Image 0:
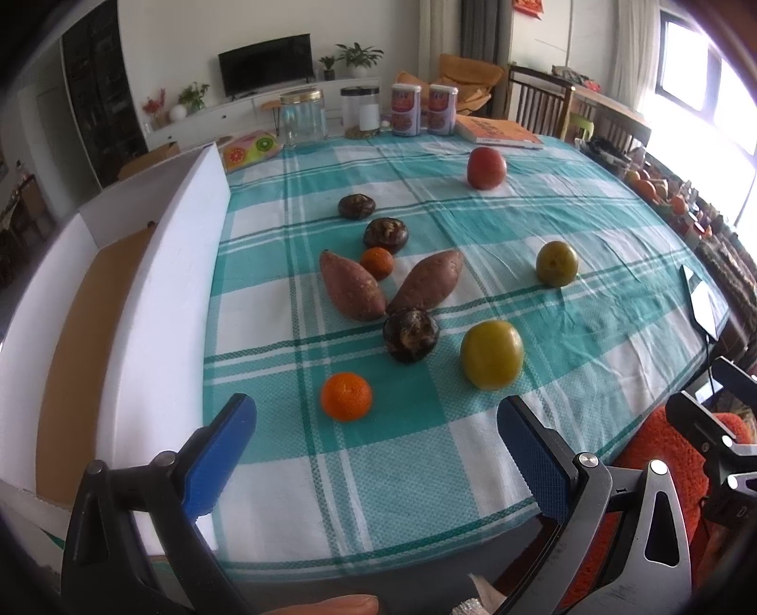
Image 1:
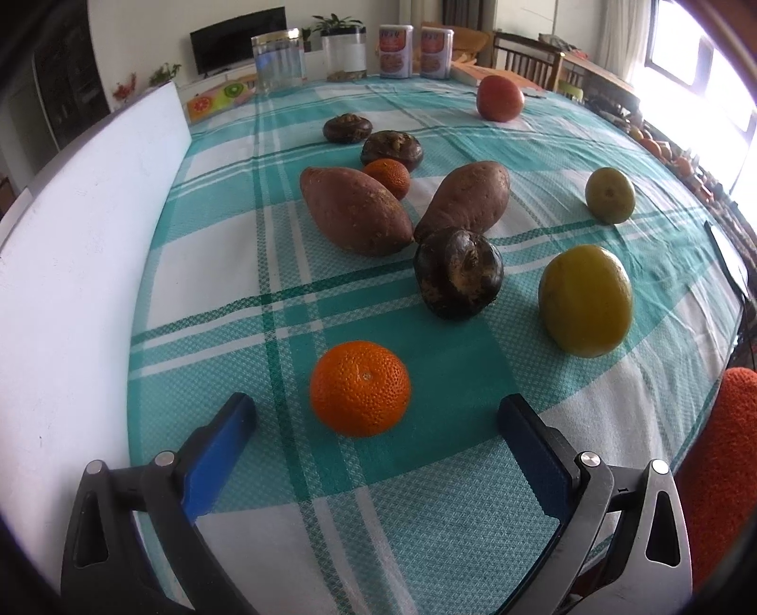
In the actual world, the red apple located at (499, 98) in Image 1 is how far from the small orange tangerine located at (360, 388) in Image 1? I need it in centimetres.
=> Approximately 36.0 cm.
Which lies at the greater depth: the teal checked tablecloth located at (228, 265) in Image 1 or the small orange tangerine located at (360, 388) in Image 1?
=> The teal checked tablecloth.
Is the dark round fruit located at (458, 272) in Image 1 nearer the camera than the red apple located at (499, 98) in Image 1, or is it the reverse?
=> The dark round fruit.
